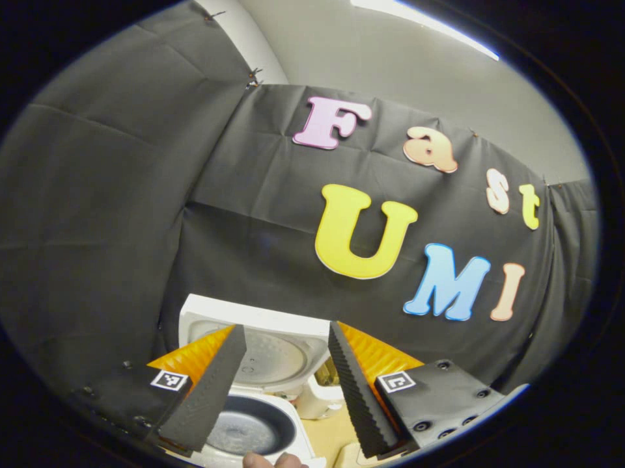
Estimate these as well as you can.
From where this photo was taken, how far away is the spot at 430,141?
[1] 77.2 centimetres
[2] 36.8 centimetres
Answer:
1
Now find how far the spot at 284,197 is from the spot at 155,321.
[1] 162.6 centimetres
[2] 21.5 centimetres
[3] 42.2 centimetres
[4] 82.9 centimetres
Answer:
4
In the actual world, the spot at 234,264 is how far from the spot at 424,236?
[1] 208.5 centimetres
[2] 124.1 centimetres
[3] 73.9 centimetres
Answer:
3
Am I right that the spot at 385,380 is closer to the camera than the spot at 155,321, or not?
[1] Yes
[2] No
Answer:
1
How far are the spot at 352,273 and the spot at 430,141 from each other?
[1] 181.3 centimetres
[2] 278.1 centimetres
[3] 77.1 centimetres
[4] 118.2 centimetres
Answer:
3
